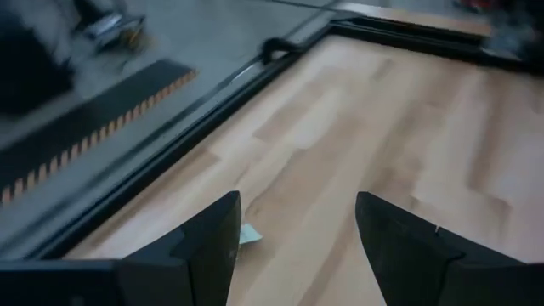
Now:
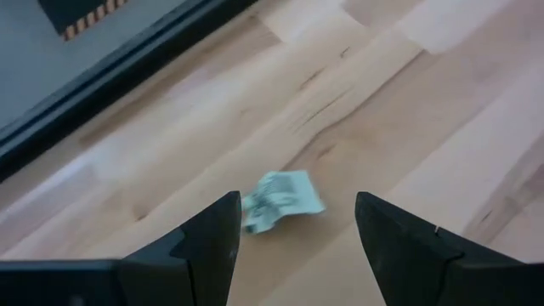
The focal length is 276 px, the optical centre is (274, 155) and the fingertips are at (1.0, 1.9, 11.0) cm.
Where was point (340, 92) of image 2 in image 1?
[256, 181]
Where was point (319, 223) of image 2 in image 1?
[257, 251]
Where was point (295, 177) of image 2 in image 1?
[243, 226]
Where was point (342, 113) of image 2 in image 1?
[261, 190]
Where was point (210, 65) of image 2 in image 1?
[179, 179]
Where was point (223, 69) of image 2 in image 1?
[188, 180]
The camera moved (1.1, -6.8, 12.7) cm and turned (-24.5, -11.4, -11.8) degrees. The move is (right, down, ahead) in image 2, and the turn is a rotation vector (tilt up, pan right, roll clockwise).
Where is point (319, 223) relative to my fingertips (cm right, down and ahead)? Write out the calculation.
Same point in image 1: (257, 251)
Lens distortion: small
Corrected for the turn = (257, 251) rotated by (24.5, 11.4, 11.8) degrees = (306, 130)
Parallax in y = 130 - 223 = -93 px
Pixels from centre = 130 - 155 = -25 px
Depth = (focal length × move down - pixels from centre × move ahead) / parallax = (276 × (-6.8) - (-25) × 12.7) / (-93) = (-1876.8 - (-317.5)) / (-93) = -1559.3 / (-93) = 16.8 cm
Right of the camera = (x - centre x) × depth / focal length = (319 - 274) × 16.8 / 276 = 2.7 cm
Down from the camera = (y - centre y) × depth / focal length = (223 - 155) × 16.8 / 276 = 4.1 cm
Offset = (right, down, depth) - fingertips = (2.7, 4.1, 16.8) - (1.0, 1.9, 11.0) = (1.7, 2.2, 5.8) cm
Between the fingers? no
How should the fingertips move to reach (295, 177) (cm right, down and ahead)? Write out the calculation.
Same point in image 1: (243, 226)
Lens distortion: small
Corrected for the turn = (243, 226) rotated by (24.5, 11.4, 11.8) degrees = (297, 104)
Parallax in y = 104 - 177 = -73 px
Pixels from centre = 104 - 155 = -51 px
Depth = (focal length × move down - pixels from centre × move ahead) / parallax = (276 × (-6.8) - (-51) × 12.7) / (-73) = (-1876.8 - (-647.7)) / (-73) = -1229.1 / (-73) = 16.8 cm
Right of the camera = (x - centre x) × depth / focal length = (295 - 274) × 16.8 / 276 = 1.3 cm
Down from the camera = (y - centre y) × depth / focal length = (177 - 155) × 16.8 / 276 = 1.3 cm
Offset = (right, down, depth) - fingertips = (1.3, 1.3, 16.8) - (1.0, 1.9, 11.0) = (0.3, -0.6, 5.8) cm
Between the fingers? no
